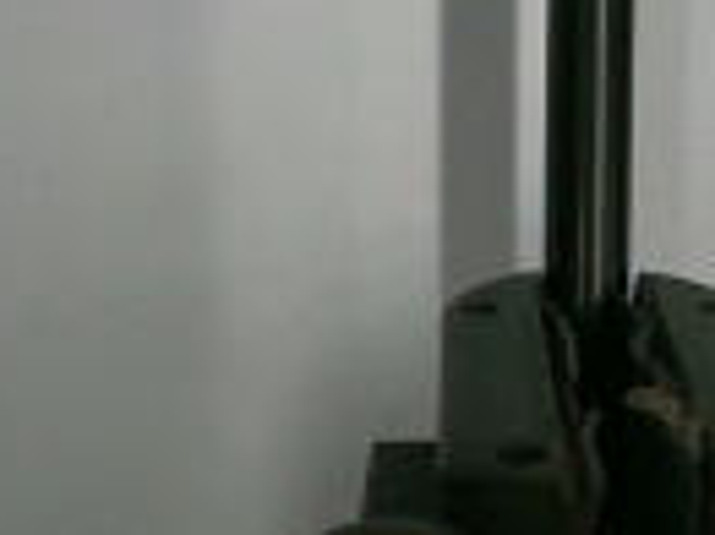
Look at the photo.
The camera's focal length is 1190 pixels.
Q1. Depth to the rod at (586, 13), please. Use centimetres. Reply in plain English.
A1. The z-distance from the camera to the rod at (586, 13) is 8.9 centimetres.

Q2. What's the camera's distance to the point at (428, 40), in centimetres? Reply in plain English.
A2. The point at (428, 40) sits 12.6 centimetres from the camera.

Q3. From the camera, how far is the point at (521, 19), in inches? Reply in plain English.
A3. The camera sees the point at (521, 19) at a depth of 4.9 inches.

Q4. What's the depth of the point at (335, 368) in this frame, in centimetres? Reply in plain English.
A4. Seen from the camera, the point at (335, 368) lies at a depth of 12.6 centimetres.

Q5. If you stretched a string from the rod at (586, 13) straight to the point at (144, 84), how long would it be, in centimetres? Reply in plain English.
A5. In the real scene, the rod at (586, 13) and the point at (144, 84) are separated by 5.4 centimetres, point to point.

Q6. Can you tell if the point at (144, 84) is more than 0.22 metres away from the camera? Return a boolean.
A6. False

